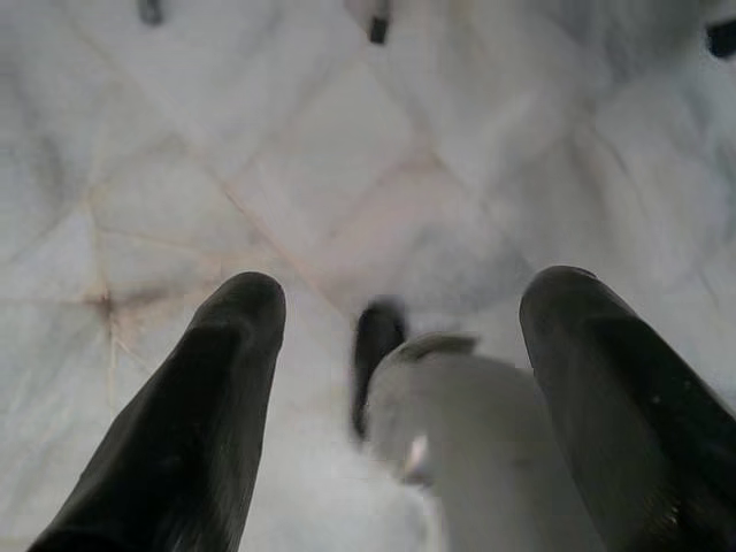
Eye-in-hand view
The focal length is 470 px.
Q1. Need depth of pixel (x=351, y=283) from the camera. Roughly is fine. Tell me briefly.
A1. The depth of pixel (x=351, y=283) is 65 cm.

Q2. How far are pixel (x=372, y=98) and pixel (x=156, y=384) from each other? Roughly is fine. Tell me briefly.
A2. Measured point to point, pixel (x=372, y=98) and pixel (x=156, y=384) are 65 cm apart.

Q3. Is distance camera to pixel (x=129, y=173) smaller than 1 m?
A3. yes

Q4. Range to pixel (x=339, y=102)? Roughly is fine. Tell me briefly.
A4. From the viewpoint of this photo, pixel (x=339, y=102) is 65 cm away.

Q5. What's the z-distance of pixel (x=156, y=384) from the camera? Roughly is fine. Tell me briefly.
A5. From the viewpoint of this photo, pixel (x=156, y=384) is 6 cm away.

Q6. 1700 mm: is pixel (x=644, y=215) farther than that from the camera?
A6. no

